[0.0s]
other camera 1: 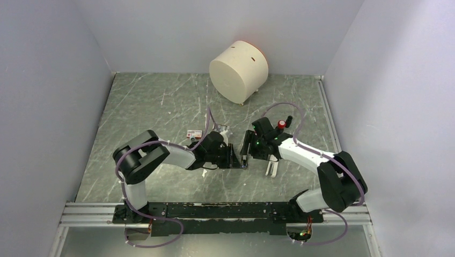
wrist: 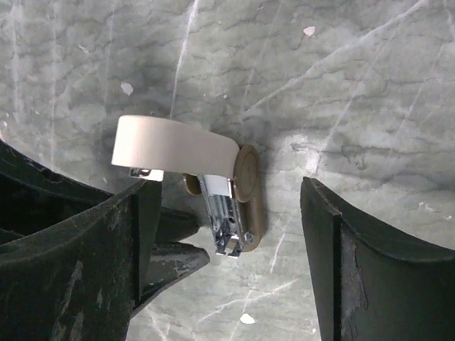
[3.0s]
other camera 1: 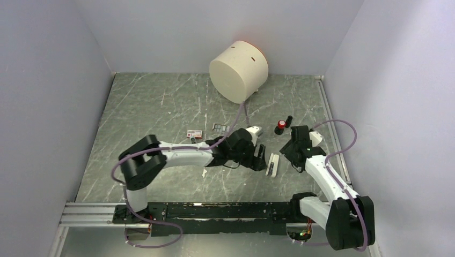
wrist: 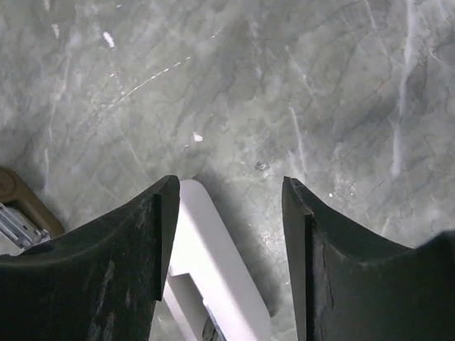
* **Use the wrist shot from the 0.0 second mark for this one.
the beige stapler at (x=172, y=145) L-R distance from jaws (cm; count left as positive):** +2
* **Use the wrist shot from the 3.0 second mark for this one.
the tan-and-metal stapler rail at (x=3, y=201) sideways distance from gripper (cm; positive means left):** +14
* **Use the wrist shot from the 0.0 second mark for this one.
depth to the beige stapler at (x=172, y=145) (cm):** 12
